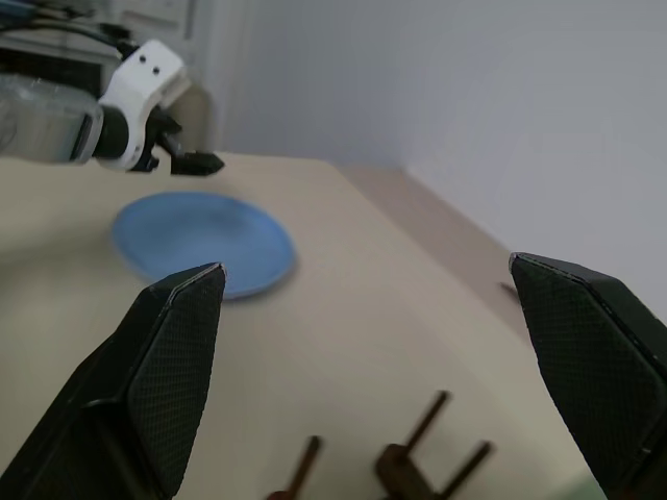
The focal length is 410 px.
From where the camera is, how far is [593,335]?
71mm

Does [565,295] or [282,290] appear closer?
[565,295]

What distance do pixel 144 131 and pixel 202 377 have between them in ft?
1.102

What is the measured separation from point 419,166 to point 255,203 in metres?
0.404

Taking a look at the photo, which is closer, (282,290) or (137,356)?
(137,356)

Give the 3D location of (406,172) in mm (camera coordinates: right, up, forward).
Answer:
(169, 166, 882)

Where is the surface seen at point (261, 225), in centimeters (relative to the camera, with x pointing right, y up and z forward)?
(-8.5, 3.1, 52.2)

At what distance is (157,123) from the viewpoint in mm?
378

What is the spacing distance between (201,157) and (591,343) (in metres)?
0.428

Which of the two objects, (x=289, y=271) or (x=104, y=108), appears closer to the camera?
(x=104, y=108)

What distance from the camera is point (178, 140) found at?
0.407m

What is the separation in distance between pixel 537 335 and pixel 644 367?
0.097 feet

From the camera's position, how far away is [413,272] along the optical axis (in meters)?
0.568

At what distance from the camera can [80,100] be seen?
1.025 ft

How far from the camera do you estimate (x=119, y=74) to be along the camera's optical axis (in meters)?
0.347

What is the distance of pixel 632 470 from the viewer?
2.51 inches

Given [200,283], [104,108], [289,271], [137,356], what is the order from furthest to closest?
[289,271] → [104,108] → [200,283] → [137,356]

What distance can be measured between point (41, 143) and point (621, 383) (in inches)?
14.18

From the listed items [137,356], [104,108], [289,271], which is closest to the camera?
[137,356]

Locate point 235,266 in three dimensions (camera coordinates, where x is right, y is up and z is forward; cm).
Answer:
(-9.9, -1.8, 44.1)

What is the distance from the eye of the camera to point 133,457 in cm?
6.1

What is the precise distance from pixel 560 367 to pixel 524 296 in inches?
0.78

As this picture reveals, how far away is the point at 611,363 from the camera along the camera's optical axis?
0.218 feet
